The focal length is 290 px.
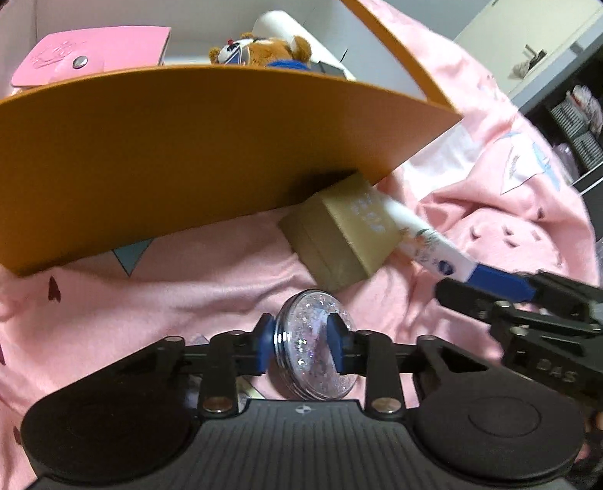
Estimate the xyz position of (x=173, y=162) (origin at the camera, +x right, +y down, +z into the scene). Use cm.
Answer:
(-4.9, -3.2, 10.0)

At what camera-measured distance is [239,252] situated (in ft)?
0.564

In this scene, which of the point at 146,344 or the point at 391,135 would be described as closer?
the point at 146,344

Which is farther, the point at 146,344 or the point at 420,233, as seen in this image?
the point at 420,233

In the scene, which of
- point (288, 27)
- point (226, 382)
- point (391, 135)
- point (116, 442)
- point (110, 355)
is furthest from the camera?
point (288, 27)

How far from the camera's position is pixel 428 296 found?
0.649 ft

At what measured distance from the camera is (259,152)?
0.124m

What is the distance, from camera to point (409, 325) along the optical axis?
18.8cm

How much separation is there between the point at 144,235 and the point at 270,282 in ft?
0.257

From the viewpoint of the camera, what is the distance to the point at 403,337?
0.186 meters

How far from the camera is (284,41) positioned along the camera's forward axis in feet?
0.457

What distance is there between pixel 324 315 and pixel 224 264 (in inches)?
2.54

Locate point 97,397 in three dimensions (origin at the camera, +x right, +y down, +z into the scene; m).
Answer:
(-0.050, 0.037, 0.050)

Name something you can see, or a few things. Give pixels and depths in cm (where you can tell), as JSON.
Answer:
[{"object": "round clear glitter-filled compact", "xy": [314, 348]}, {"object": "open orange cardboard box", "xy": [185, 148], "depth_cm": 9.7}]

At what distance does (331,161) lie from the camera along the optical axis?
6.44 inches

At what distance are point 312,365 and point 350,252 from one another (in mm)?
65

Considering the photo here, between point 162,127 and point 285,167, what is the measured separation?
7.7 cm

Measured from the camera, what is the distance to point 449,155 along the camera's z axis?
0.300 m
